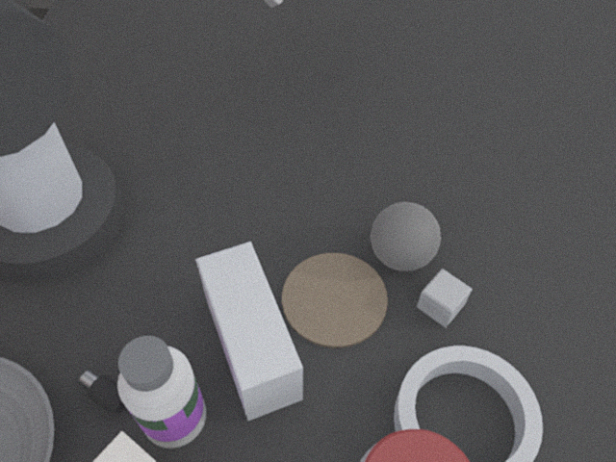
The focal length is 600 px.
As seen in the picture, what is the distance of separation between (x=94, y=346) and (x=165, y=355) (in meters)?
0.14

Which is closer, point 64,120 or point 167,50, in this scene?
point 64,120

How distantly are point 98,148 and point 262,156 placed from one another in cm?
16.0

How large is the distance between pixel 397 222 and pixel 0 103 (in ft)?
0.94

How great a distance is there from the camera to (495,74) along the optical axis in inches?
25.79

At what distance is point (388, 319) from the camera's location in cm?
48.6

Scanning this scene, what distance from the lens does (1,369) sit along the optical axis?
436 mm

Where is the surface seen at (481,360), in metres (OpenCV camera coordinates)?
(0.127, 0.094, 0.441)

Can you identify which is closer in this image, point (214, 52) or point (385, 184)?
point (385, 184)

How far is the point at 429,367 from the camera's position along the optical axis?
17.22 inches

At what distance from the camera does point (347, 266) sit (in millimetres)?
509

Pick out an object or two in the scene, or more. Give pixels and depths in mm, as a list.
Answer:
- cube (444, 297): 465 mm

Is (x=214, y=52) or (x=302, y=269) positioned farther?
(x=214, y=52)

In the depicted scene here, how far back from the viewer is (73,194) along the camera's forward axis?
0.49 m

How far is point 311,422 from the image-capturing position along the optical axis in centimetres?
43.8

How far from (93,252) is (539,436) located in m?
0.37

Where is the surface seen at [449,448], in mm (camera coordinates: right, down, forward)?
(76, 117, 325)

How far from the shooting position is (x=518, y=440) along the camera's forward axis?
1.384ft
